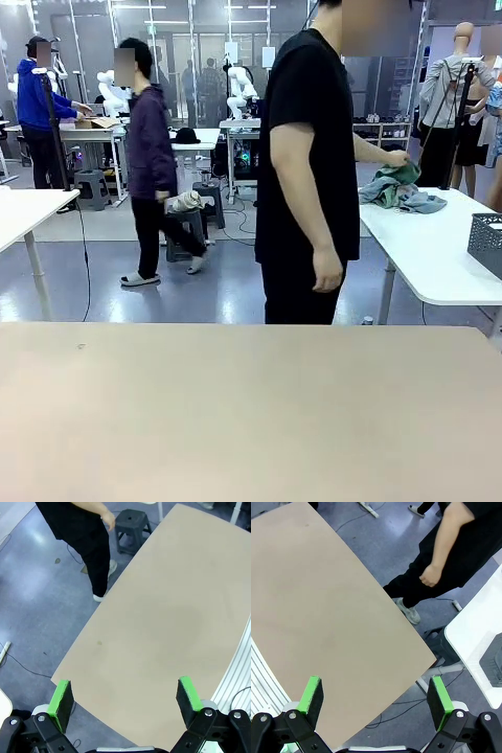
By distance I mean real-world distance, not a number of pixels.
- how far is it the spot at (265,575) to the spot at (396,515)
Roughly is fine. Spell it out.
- Two hundred twenty-seven centimetres
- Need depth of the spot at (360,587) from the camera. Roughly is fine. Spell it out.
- Eighty-four centimetres
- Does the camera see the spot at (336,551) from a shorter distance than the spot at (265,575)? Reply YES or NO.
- NO
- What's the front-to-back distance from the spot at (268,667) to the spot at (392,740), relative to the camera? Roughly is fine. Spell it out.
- Seventy-six centimetres
